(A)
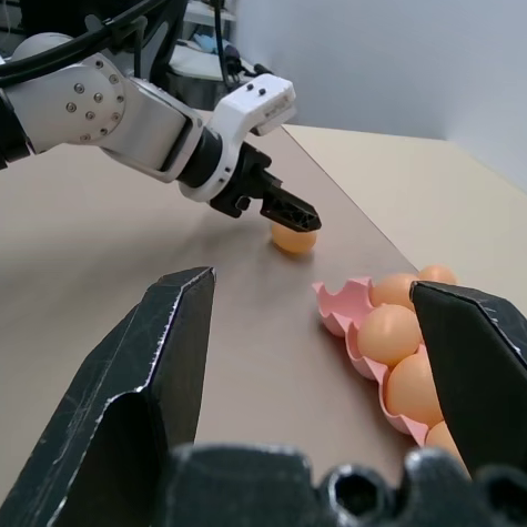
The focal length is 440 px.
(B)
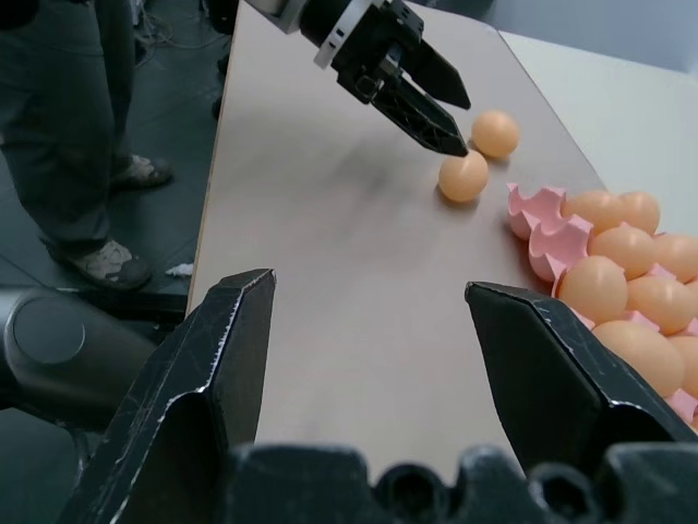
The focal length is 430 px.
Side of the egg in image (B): right.
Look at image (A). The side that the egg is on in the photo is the right.
